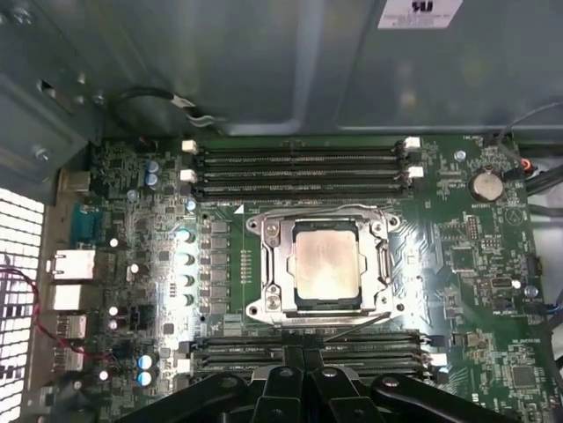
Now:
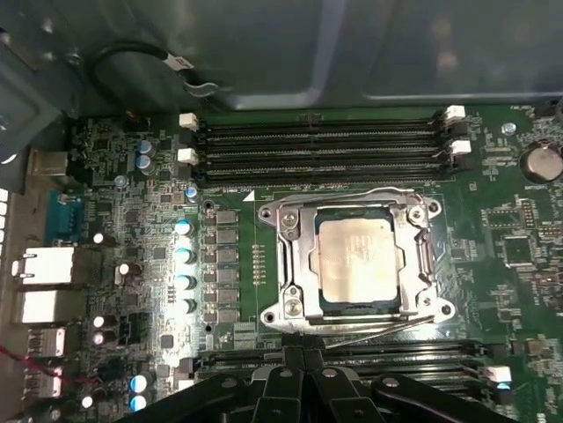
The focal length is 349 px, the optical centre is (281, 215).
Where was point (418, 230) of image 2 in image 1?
[378, 240]
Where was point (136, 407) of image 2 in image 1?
[143, 382]
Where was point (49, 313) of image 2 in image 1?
[75, 302]
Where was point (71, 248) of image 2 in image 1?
[93, 251]
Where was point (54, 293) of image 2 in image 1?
[79, 286]
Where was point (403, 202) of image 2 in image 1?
[367, 216]
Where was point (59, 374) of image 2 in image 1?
[83, 352]
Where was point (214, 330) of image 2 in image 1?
[207, 319]
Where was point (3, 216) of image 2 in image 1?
[40, 224]
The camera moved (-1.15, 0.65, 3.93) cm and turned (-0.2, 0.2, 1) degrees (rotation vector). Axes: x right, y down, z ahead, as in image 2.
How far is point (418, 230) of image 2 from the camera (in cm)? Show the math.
Same point in image 1: (378, 240)
Lens distortion: small
With the camera's turn undone = (378, 240) rotated by (0.2, -0.2, -1) degrees = (377, 237)
Shift in x = 377 − 418 = -41 px
Pixels from centre = 377 − 281 = 96 px
Depth = (focal length × move right − pixels from centre × move ahead) / shift = (349 × (-1.15) − 96 × 3.93) / (-41) = (-401.35 − 377.28) / (-41) = -778.63 / (-41) = 19.0 cm
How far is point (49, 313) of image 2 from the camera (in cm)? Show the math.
Same point in image 1: (75, 302)
Lens distortion: small
With the camera's turn undone = (75, 302) rotated by (0.2, -0.2, -1) degrees = (75, 304)
Shift in x = 75 − 49 = 26 px
Pixels from centre = 75 − 281 = -206 px
Depth = (focal length × move right − pixels from centre × move ahead) / shift = (349 × (-1.15) − (-206) × 3.93) / 26 = (-401.35 − (-809.58)) / 26 = 408.23 / 26 = 15.7 cm
